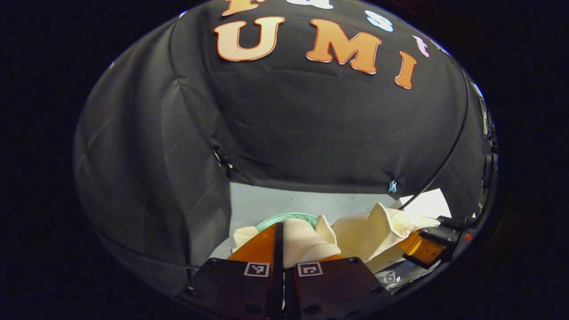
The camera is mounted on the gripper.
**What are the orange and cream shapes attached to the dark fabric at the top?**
They are letters.

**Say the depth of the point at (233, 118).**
roughly 79.3 cm

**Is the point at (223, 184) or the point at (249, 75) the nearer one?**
the point at (249, 75)

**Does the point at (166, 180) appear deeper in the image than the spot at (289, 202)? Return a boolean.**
false

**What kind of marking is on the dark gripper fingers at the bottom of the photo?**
They have small square black-and-white markers on them.

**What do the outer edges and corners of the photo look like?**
They are almost completely black around a rounded fisheye view.

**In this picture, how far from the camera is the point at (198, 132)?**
roughly 76.4 cm

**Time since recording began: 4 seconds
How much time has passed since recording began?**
4 seconds have passed since recording began.

